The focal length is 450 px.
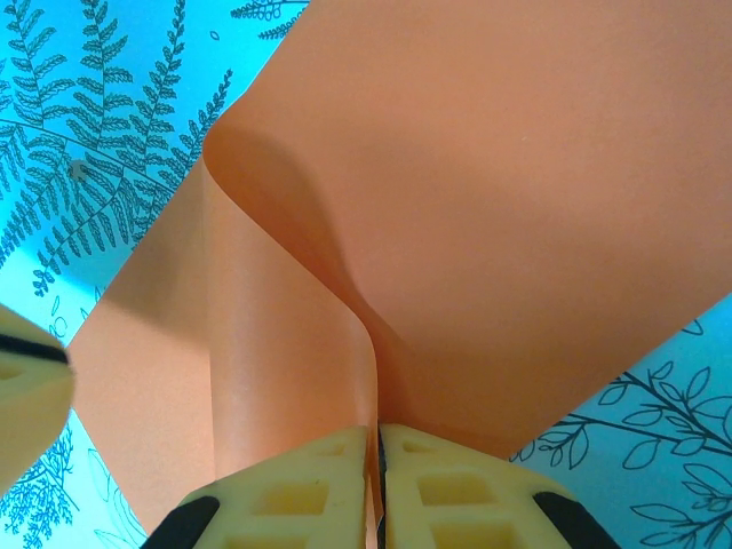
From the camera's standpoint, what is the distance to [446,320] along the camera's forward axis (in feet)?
0.288

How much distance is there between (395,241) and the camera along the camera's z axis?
91 millimetres

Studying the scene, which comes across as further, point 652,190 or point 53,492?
point 53,492

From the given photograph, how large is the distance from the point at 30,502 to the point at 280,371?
0.114m

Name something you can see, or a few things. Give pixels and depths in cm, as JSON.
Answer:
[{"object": "paper", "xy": [515, 229], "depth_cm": 8.2}]

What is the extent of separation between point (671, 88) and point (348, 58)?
0.060 meters

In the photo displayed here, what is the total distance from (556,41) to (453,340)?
0.188ft

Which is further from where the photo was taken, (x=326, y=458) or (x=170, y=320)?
(x=170, y=320)

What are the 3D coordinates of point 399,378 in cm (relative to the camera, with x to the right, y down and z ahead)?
(0.6, 2.1, 9.2)

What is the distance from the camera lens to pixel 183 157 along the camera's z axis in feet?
0.368

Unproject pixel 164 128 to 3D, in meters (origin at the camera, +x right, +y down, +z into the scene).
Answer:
(-0.053, -0.037, 0.114)

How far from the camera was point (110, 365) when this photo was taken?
126 millimetres

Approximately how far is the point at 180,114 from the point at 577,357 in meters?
0.106

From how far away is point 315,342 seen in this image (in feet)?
0.322

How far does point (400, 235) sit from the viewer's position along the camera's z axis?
9.1 centimetres

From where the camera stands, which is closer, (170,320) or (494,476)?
(494,476)

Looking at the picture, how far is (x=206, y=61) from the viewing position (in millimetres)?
108

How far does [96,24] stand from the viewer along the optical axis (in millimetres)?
122
